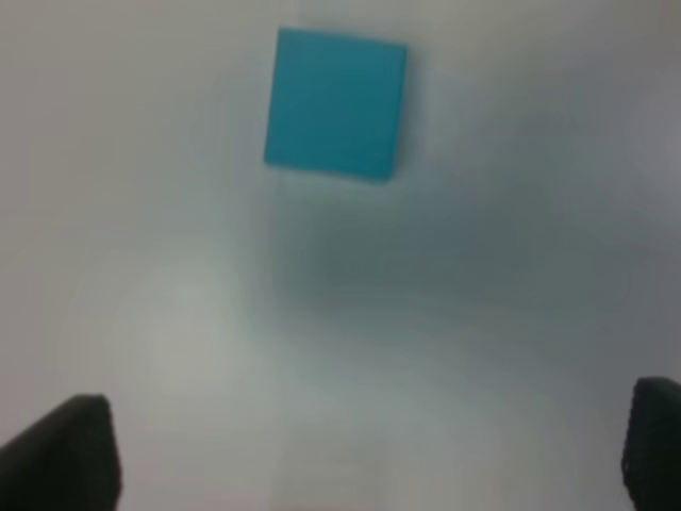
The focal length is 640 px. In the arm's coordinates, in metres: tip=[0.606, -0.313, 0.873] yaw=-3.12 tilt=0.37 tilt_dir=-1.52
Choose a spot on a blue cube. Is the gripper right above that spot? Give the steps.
Blue cube: at (336, 87)
Spot straight below the gripper: (354, 335)
Error right in the image ≈ -0.005 m
Error up in the image ≈ 0.080 m
Image right, in the arm's axes = (cos(yaw), sin(yaw)) = (cos(-3.12), sin(-3.12)) = (-1.000, -0.022)
Image up, in the arm's axes = (-sin(yaw), cos(yaw)) = (0.022, -1.000)
Move = error right × image right + error up × image up = -0.005 × (-1.000, -0.022) + 0.080 × (0.022, -1.000) = (0.007, -0.080) m
New position = tip + move = (0.606, -0.313) + (0.007, -0.080) = (0.613, -0.393) m
Length of the move = √(0.007² + (-0.080)²) = 0.080 m
Lined up (within 0.02 m)? 0.080 ≥ 0.02, so no
